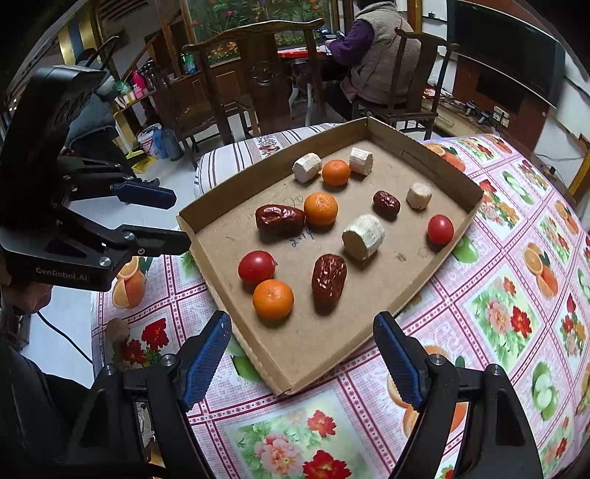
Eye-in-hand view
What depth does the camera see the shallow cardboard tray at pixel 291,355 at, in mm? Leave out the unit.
174
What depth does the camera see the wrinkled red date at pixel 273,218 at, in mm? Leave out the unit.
211
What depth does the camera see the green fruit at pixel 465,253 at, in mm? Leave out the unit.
209
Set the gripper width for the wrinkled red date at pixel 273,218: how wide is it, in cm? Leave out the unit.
3
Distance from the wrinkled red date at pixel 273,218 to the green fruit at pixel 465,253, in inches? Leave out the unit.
8
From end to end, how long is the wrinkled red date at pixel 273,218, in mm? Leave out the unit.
48
